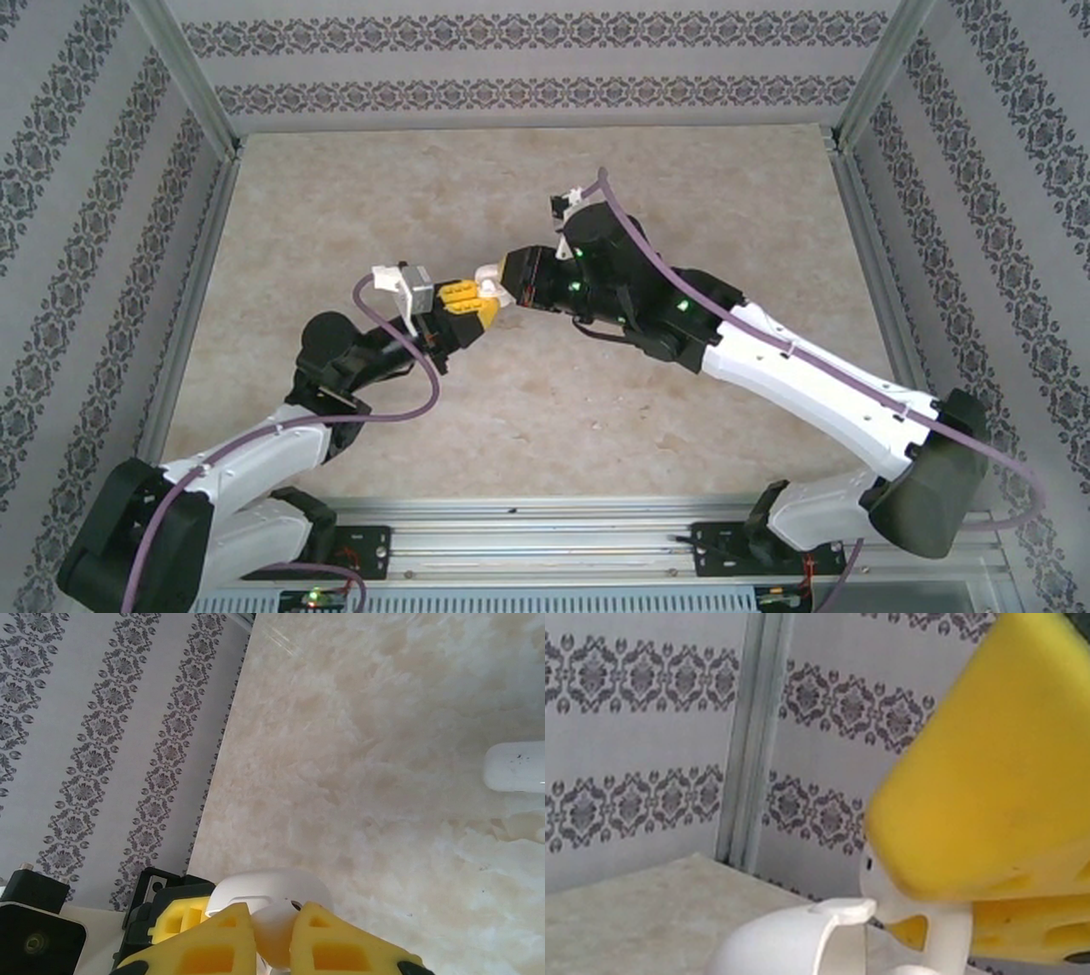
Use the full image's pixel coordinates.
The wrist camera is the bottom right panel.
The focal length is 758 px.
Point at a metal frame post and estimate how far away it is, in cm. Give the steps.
Location: (769, 640)
Endpoints: (744, 636), (789, 642)
Size in pixels = sqrt((789 - 744)^2 + (642 - 636)^2) = 45 px
Real size: about 5.2 cm
Depth = focal length * real size / size in pixels = 758 * 5.2 / 45 = 87.6 cm
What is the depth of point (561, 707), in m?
0.669
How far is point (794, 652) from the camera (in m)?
0.864
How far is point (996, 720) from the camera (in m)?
0.092
